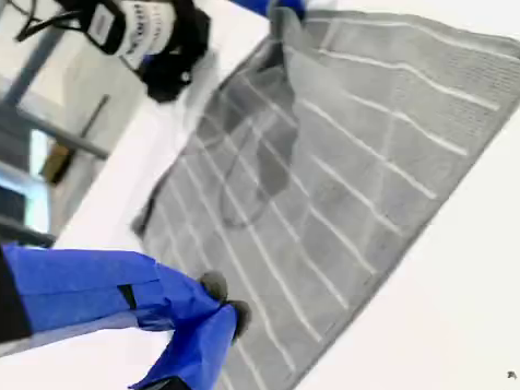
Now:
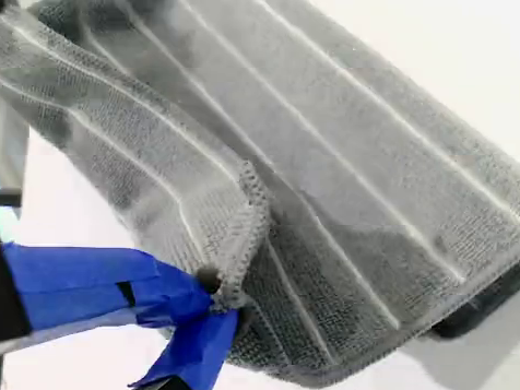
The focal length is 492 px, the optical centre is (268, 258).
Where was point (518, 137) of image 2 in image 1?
[340, 343]
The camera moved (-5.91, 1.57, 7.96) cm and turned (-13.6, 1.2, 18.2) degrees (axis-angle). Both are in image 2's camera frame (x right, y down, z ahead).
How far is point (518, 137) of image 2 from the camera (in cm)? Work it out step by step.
Same point in image 1: (340, 343)
Lens distortion: small
Corrected for the turn = (340, 343) rotated by (13.6, -1.2, -18.2) degrees = (333, 202)
Disparity in x = 333 - 518 = -185 px
Pixels from centre = 333 - 268 = 65 px
Depth = (focal length * move right - pixels from centre * move ahead) / disparity = (492 * (-5.91) - 65 * 7.96) / (-185) = (-2907.72 - 517.4) / (-185) = -3425.12 / (-185) = 18.5 cm
